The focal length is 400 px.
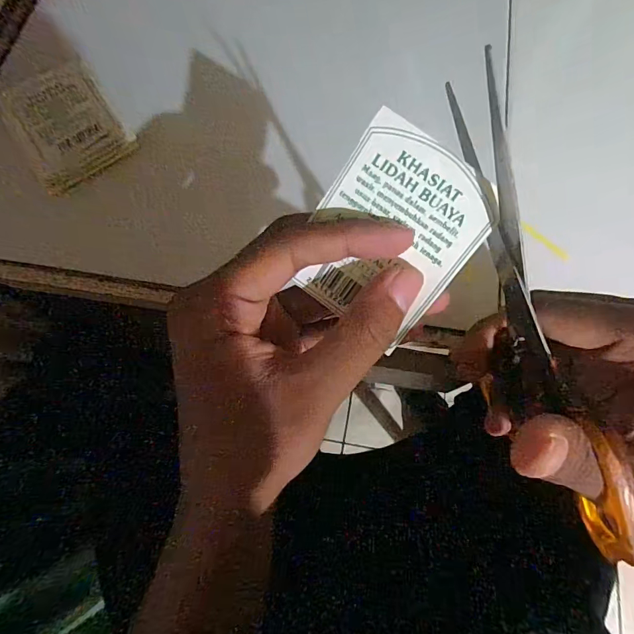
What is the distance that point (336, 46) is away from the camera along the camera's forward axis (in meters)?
0.503

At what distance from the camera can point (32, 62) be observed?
1.023ft

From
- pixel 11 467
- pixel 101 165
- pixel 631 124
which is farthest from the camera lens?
pixel 631 124

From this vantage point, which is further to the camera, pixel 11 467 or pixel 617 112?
pixel 617 112

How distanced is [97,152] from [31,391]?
0.238 metres

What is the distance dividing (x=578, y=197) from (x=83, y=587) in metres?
0.769

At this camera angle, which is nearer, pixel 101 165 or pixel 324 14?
pixel 101 165

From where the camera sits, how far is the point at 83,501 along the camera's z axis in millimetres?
477

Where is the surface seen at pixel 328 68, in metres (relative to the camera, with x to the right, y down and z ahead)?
(0.016, -0.322, 0.514)

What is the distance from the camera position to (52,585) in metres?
0.446

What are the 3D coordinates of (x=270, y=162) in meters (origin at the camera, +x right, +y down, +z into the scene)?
(-0.033, -0.113, 0.293)

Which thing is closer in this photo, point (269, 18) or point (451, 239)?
point (451, 239)

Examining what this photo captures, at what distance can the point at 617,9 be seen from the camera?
408mm

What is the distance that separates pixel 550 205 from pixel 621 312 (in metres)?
0.461

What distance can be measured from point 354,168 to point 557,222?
0.509 metres

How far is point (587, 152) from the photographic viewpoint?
1.601ft

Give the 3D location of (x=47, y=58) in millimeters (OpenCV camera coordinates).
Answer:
(-207, -199, 314)

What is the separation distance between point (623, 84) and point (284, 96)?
1.293 ft

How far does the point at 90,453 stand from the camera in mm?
478

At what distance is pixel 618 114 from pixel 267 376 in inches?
21.49

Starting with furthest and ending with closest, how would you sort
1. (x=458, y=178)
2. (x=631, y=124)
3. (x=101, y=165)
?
(x=631, y=124) > (x=101, y=165) > (x=458, y=178)

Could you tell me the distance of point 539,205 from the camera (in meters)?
0.539

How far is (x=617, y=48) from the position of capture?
42.5cm
